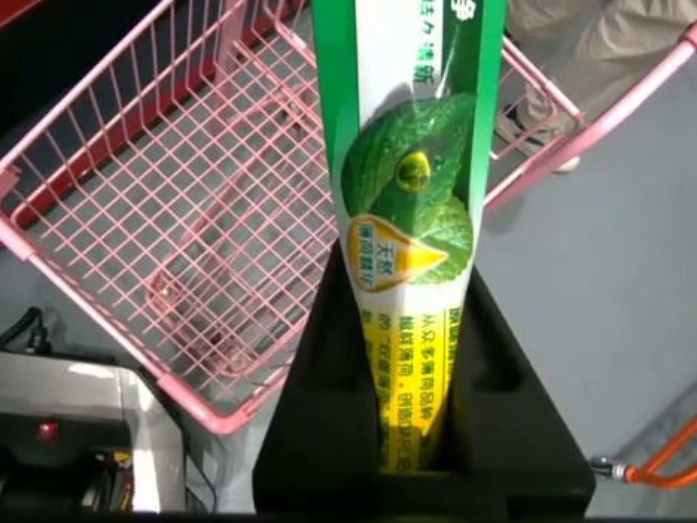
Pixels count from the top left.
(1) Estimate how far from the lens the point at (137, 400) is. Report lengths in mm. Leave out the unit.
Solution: 865
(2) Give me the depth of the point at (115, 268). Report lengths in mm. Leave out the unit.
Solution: 1113
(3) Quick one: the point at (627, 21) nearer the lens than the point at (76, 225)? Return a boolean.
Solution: true
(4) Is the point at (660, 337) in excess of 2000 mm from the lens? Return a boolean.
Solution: false
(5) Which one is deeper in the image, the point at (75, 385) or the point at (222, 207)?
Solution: point at (222, 207)
